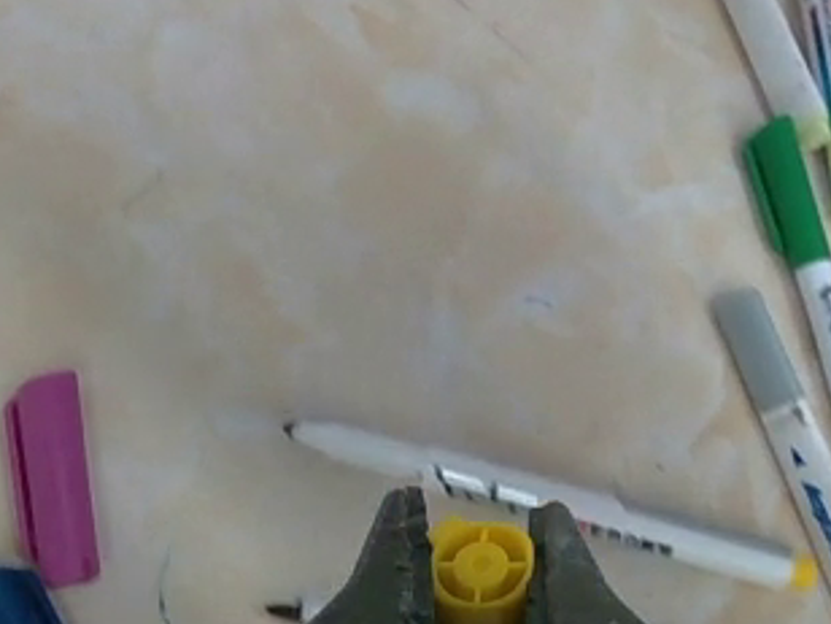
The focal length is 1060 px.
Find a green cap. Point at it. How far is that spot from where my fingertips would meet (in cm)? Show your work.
Where the fingertips would meet: at (492, 529), depth ≈ 14.9 cm
Green cap: at (775, 163), depth ≈ 28.2 cm
Ahead = object depth - fingertip depth = 28.2 - 14.9 = 13.3 cm
Right of the fingertips ≈ 7.7 cm
Down from the fingertips ≈ -8.1 cm
Straight-line distance = √(ahead² + right² + down²) = √(13.3² + 7.7² + (-8.1)²) = 17.4 cm
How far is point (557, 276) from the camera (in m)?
0.262
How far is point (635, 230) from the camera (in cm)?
27.3
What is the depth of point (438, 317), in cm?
24.9
